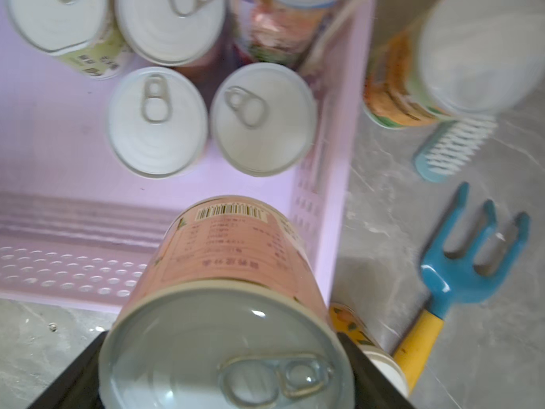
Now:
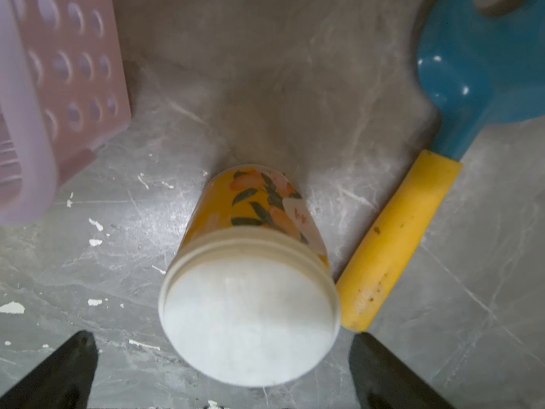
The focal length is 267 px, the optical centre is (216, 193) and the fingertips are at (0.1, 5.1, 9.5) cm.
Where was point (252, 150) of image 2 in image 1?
[339, 295]
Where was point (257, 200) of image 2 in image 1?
[360, 330]
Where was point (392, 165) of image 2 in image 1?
[409, 314]
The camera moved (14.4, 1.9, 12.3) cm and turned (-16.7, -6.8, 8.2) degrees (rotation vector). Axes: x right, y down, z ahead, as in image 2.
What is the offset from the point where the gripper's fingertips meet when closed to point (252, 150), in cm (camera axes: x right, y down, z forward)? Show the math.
In image 1: (339, 295)
Lens distortion: small
With the camera's turn undone = (339, 295) rotated by (16.7, 6.8, -8.2) degrees = (380, 196)
Shift in x = 380 − 252 = 128 px
Pixels from centre = 380 − 216 = 164 px
Depth = (focal length × move right − pixels from centre × move ahead) ÷ shift = (267 × 14.4 − 164 × 12.3) ÷ 128 = (3844.8 − 2017.2) ÷ 128 = 1827.6 ÷ 128 = 14.3 cm
Right of the camera ≈ 1.9 cm
Down from the camera ≈ -2.1 cm
Offset = (right, down, depth) − fingertips = (1.9, -2.1, 14.3) − (0.1, 5.1, 9.5) = (1.8, -7.2, 4.8) cm
Would closing now pinch that exact spot? no
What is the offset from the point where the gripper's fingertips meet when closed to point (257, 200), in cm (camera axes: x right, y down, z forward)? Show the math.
In image 1: (360, 330)
Lens distortion: small
With the camera's turn undone = (360, 330) rotated by (16.7, 6.8, -8.2) degrees = (401, 226)
Shift in x = 401 − 257 = 144 px
Pixels from centre = 401 − 216 = 185 px
Depth = (focal length × move right − pixels from centre × move ahead) ÷ shift = (267 × 14.4 − 185 × 12.3) ÷ 144 = (3844.8 − 2275.5) ÷ 144 = 1569.3 ÷ 144 = 10.9 cm
Right of the camera = (x − centre x) × depth ÷ focal length = (257 − 216) × 10.9 ÷ 267 = 1.7 cm
Down from the camera = (y − centre y) × depth ÷ focal length = (200 − 193) × 10.9 ÷ 267 = 0.3 cm
Offset = (right, down, depth) − fingertips = (1.7, 0.3, 10.9) − (0.1, 5.1, 9.5) = (1.6, -4.8, 1.4) cm
Would closing now pinch that exact spot? no
